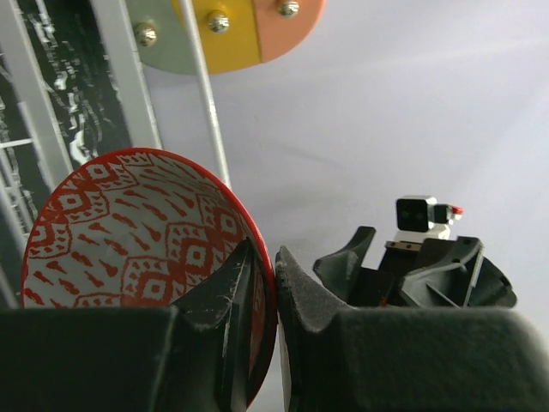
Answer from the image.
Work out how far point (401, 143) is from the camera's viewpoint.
I'd say 61.3 cm.
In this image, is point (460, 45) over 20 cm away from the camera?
yes
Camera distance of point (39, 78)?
Looks like 17.1 cm.
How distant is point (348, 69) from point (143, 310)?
Estimated: 61.0 cm.
